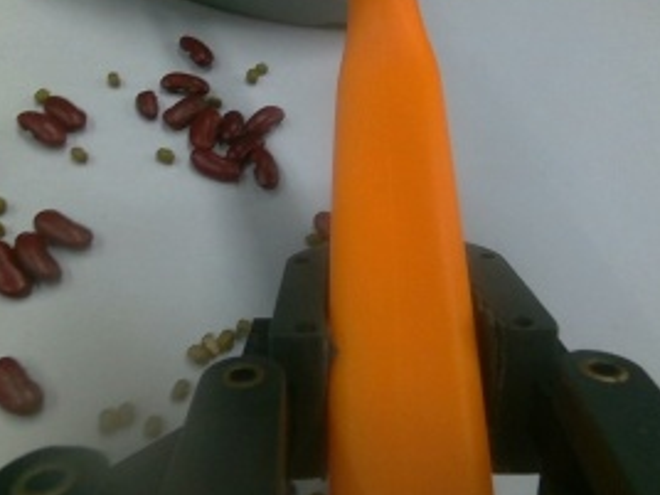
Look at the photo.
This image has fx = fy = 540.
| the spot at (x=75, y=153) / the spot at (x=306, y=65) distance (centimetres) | 9.2 |
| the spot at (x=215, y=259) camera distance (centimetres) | 15.0 |
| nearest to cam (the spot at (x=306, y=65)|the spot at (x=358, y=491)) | spot at (x=358, y=491) |
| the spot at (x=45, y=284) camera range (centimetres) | 13.7 |
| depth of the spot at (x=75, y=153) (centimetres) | 16.0 |
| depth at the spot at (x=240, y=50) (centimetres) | 20.5 |
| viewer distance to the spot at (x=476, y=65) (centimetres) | 23.0 |
